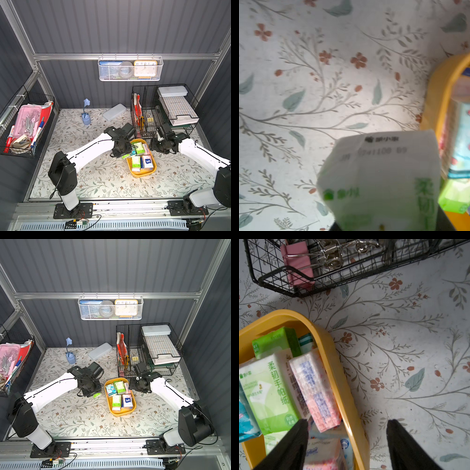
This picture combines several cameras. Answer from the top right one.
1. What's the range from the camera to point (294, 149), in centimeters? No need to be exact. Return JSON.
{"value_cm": 22}
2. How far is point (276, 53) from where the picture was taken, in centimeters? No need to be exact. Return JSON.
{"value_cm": 18}
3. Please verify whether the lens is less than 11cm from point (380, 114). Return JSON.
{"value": false}
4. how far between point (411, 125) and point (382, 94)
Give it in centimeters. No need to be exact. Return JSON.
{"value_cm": 6}
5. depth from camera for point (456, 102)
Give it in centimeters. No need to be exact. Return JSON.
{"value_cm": 11}
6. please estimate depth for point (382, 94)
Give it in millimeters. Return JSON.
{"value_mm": 193}
